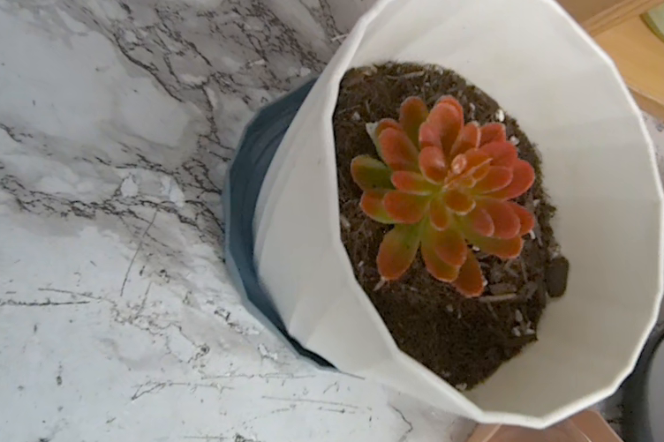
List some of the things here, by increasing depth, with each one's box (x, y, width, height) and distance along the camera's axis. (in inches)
red succulent plant: [351, 96, 184, 201], 7.7 in
blue plant saucer: [222, 78, 112, 292], 10.5 in

